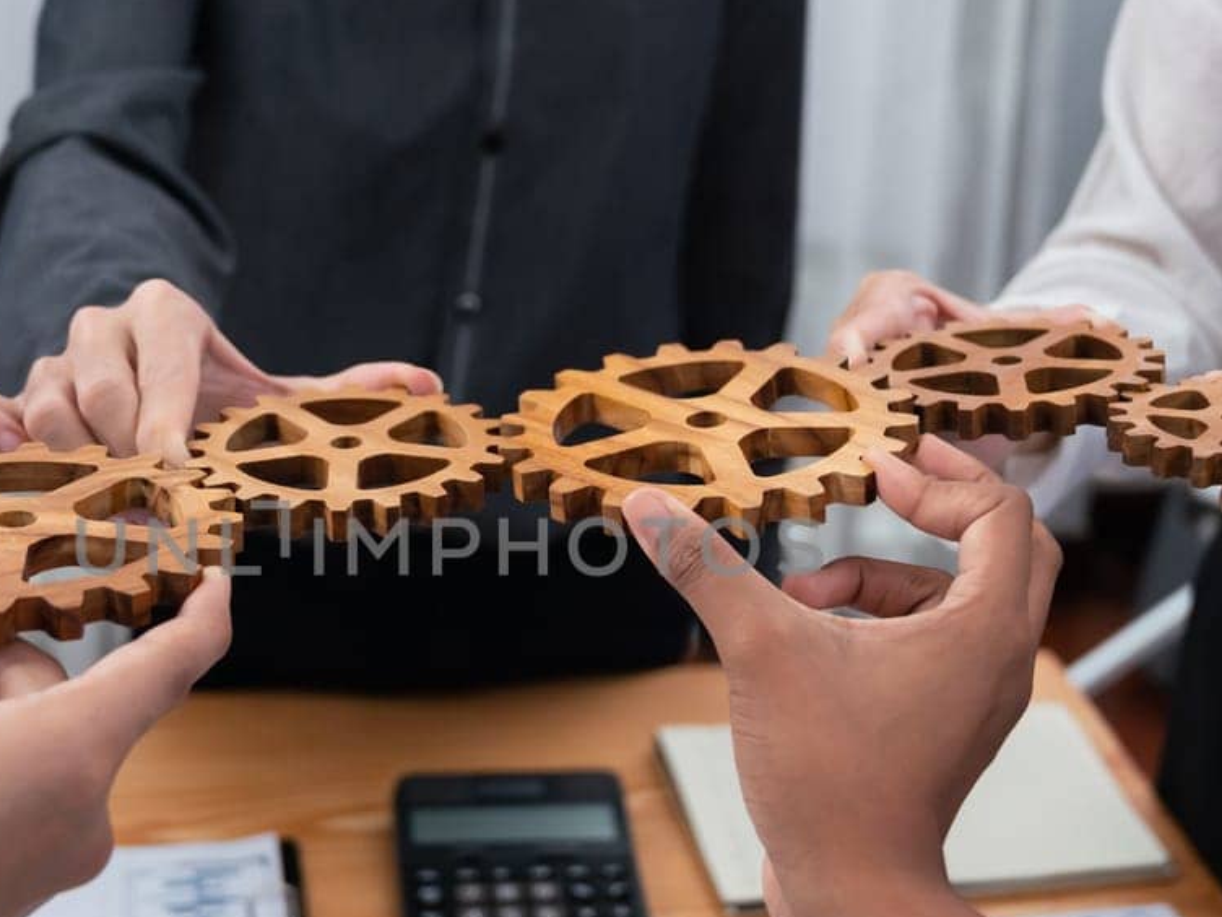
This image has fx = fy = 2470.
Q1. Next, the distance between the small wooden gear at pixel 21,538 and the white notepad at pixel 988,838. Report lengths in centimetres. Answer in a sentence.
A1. As the crow flies, the small wooden gear at pixel 21,538 to the white notepad at pixel 988,838 is 49.2 cm.

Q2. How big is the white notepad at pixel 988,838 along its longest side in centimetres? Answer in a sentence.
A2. The estimate for the length of the white notepad at pixel 988,838 is 21.0 cm.

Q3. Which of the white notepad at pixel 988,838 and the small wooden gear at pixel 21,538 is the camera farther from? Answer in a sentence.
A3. From the camera's viewpoint, the farther of the white notepad at pixel 988,838 and the small wooden gear at pixel 21,538 is the white notepad.

